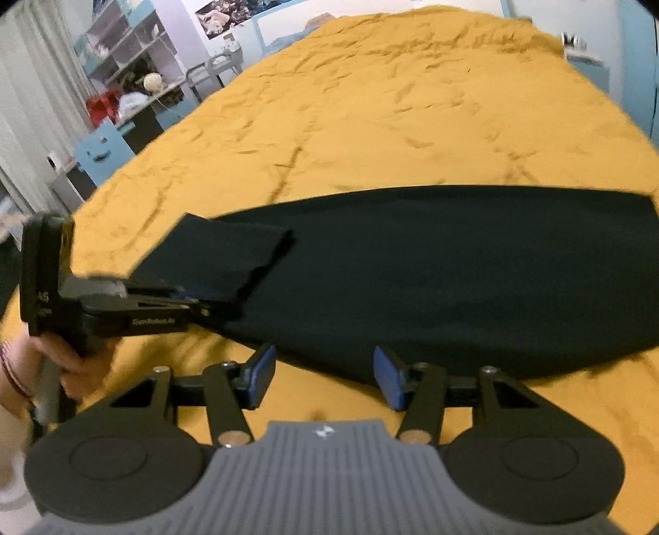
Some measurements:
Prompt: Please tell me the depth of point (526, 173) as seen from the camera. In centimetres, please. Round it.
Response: Looking through the camera, point (526, 173) is about 30 cm away.

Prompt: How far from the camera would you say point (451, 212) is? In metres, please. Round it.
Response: Measured from the camera, point (451, 212) is 0.29 m away.

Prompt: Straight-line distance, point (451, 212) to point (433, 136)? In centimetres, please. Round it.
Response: From point (451, 212) to point (433, 136) it is 19 cm.

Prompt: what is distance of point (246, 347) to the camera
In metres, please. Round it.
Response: Point (246, 347) has a depth from the camera of 0.27 m.

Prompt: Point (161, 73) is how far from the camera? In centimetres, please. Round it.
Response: The camera sees point (161, 73) at a depth of 189 cm.

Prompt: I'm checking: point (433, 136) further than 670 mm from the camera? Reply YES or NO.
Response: NO

